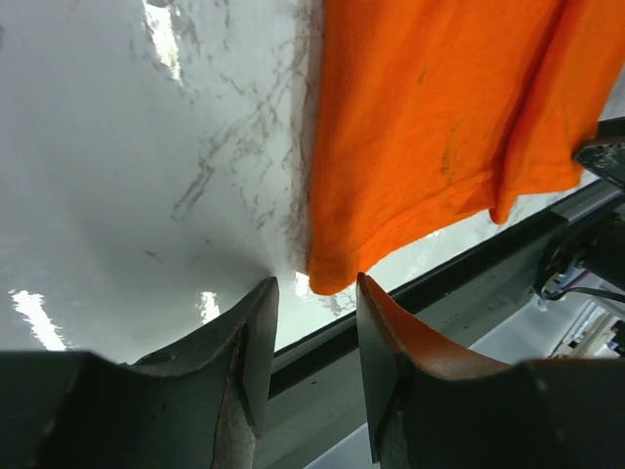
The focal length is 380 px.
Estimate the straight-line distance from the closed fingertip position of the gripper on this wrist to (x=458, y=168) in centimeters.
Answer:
8.7

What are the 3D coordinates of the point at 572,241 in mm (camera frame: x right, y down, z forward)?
(245, 6, 365)

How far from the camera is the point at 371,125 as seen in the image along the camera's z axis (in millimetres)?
123

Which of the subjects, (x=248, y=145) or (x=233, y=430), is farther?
(x=248, y=145)

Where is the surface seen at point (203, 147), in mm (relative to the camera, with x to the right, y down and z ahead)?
(-31, -24, 102)

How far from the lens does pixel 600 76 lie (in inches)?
8.12

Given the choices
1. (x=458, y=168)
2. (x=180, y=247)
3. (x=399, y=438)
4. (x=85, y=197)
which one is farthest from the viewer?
(x=458, y=168)

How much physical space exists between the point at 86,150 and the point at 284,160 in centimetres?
5.5

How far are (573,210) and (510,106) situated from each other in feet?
0.768

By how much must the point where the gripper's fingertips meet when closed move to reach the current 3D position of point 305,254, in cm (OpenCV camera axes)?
(-0.3, -1.1, 0.4)

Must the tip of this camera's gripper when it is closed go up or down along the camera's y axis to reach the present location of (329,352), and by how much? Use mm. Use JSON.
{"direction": "down", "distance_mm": 47}

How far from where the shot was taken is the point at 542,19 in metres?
0.152

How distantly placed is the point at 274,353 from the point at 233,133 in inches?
4.71

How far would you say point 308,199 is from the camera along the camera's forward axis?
0.137 meters

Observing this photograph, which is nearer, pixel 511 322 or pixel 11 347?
pixel 11 347

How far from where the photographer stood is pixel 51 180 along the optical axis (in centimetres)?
8.5

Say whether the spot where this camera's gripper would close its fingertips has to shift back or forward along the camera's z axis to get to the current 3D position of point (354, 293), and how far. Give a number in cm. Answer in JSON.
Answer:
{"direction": "forward", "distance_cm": 4.4}

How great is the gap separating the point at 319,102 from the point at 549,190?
0.192 m

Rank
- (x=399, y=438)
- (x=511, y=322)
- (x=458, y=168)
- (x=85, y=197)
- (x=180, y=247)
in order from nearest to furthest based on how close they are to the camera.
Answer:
(x=399, y=438), (x=85, y=197), (x=180, y=247), (x=458, y=168), (x=511, y=322)

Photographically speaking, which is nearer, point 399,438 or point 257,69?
point 399,438

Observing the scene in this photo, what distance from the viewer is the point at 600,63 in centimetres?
20.0

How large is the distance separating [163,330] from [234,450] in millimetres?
65

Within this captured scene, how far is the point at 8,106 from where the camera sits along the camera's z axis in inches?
2.90

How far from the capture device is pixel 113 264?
10.6 centimetres

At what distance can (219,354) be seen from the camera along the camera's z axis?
75 mm

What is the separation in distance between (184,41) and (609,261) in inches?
17.13

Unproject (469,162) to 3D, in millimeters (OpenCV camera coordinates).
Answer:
(71, -34, 179)
